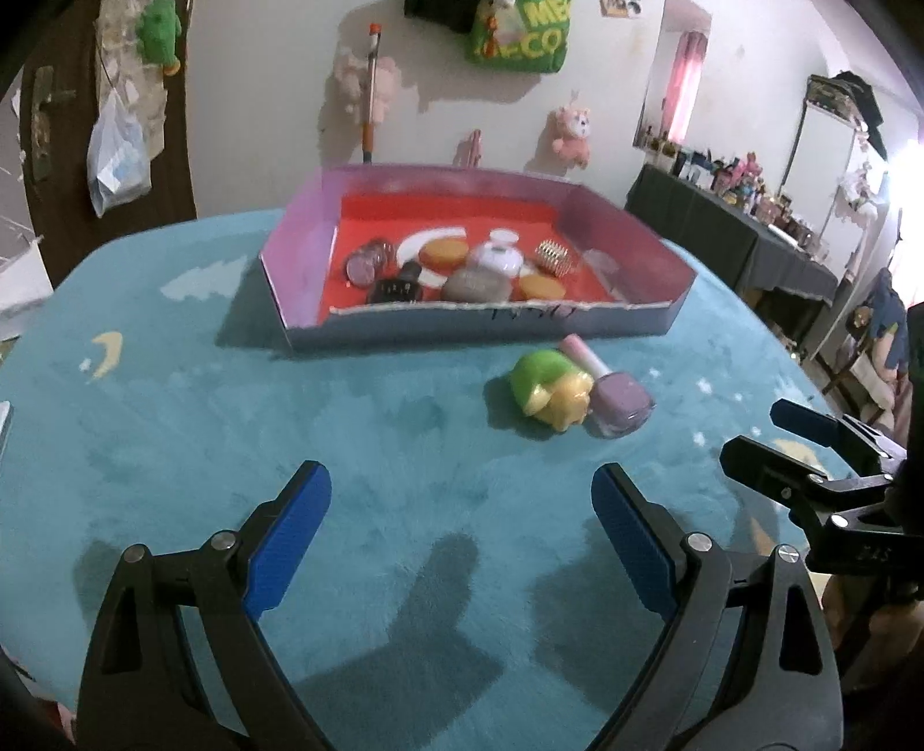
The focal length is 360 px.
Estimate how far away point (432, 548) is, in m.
0.141
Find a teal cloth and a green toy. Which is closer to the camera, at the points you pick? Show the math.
Teal cloth: at (460, 603), depth: about 12.5 cm
Green toy: at (550, 387), depth: about 18.3 cm
Comparison: 12.5 < 18.3
Answer: teal cloth
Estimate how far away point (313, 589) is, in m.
0.119
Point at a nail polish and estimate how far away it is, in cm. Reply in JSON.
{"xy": [621, 402], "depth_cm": 19.6}
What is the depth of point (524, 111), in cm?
103.9
